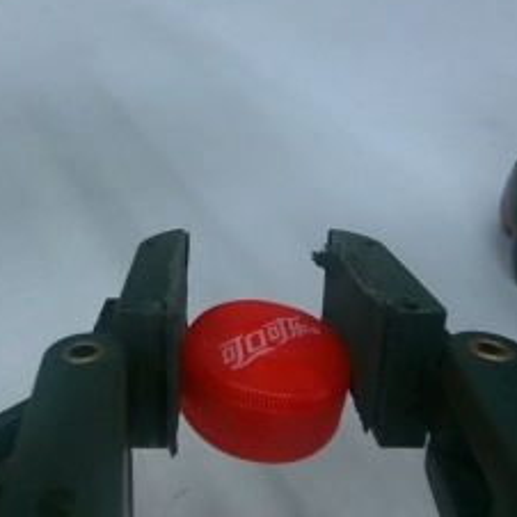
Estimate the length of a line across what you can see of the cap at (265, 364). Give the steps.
Real size ≈ 2.7 cm
Edge pixels: (265, 300), (265, 463)
Apparent size = 463 − 300 = 163 px
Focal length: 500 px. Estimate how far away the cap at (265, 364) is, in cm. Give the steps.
Depth = focal length × real size / apparent size = 500 × 2.7 / 163 = 8.3 cm
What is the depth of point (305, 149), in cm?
21.5
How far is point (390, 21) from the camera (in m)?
0.287
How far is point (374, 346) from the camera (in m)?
0.078
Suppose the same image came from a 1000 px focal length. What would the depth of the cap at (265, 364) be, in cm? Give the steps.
Depth = focal length × real size / apparent size = 1000 × 2.7 / 163 = 16.6 cm
